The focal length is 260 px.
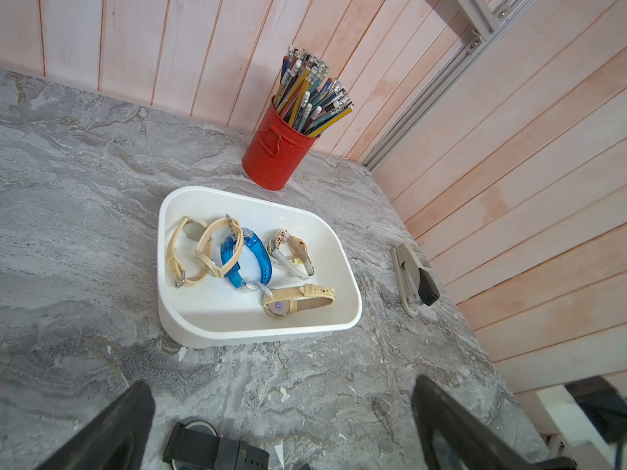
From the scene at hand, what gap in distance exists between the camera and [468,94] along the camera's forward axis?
0.69 meters

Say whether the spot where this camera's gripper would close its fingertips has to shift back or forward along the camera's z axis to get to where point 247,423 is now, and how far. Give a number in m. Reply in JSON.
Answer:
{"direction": "forward", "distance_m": 0.150}

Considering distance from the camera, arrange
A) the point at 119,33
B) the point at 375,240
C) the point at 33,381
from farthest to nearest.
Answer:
the point at 375,240 > the point at 119,33 > the point at 33,381

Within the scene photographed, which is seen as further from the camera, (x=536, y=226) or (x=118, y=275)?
(x=536, y=226)

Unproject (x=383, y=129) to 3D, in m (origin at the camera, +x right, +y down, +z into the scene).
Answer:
(0.194, -0.280, 0.783)

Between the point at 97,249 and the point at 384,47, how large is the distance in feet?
2.08

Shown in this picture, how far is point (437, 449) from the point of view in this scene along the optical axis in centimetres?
8.5

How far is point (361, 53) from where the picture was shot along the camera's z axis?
57.0 centimetres

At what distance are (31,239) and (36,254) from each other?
15 mm

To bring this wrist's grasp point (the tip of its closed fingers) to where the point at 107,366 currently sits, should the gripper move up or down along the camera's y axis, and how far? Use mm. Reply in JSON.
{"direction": "down", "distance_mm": 51}

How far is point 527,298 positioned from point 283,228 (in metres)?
0.56

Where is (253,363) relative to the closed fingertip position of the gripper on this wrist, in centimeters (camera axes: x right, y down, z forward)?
(-5.5, 7.9, 18.5)

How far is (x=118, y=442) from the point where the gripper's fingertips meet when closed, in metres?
0.05

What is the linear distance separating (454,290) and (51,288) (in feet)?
2.53

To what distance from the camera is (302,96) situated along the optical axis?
353 mm

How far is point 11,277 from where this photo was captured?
19.0cm

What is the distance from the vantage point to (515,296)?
630 millimetres

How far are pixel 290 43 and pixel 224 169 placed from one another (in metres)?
0.25

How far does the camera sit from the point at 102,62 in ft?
1.17

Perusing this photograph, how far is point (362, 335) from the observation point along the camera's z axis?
403mm

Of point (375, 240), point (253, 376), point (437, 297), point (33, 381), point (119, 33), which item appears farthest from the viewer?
point (375, 240)

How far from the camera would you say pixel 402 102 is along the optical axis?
73.7 cm

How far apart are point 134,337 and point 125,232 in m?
0.11

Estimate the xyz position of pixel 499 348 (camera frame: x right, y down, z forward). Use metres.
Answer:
(0.414, 0.241, 0.644)

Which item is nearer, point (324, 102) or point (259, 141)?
point (324, 102)

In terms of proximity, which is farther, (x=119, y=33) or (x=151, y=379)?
(x=119, y=33)

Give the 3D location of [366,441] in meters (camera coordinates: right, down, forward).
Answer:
(0.060, 0.225, 0.310)
